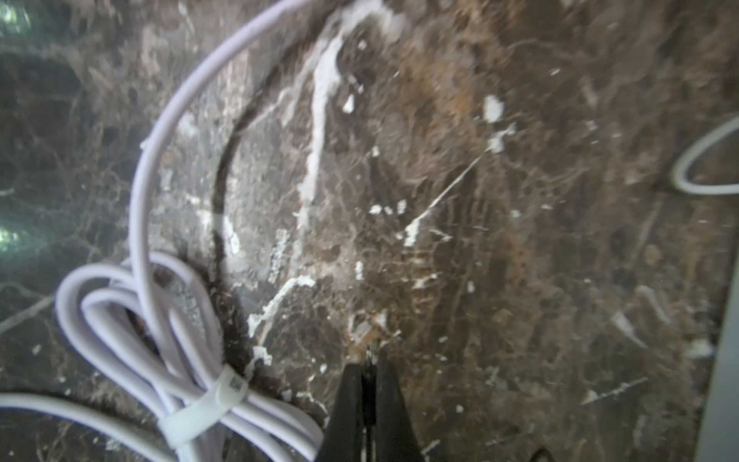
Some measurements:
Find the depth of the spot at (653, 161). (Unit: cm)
Looks like 11.2 cm.
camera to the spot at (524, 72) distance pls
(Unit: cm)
It's roughly 10.4 cm from the lens.
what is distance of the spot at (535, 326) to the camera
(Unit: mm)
I'd estimate 114 mm.
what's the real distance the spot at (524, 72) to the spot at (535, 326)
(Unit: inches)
Close to 3.9 in.
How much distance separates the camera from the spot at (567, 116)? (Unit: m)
0.107 m.
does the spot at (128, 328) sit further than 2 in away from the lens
Yes.
